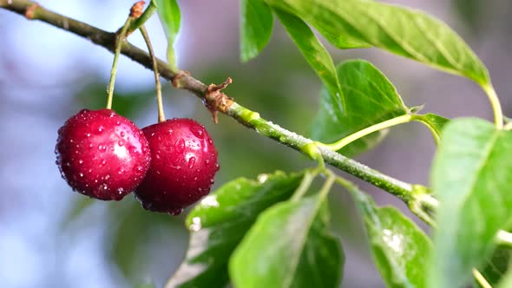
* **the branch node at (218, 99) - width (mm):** 6
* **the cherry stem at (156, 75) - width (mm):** 1
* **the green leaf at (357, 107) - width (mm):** 22
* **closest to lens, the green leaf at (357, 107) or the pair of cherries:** pair of cherries
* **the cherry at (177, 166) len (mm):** 22
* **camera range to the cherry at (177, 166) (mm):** 211
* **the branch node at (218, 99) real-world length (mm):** 11
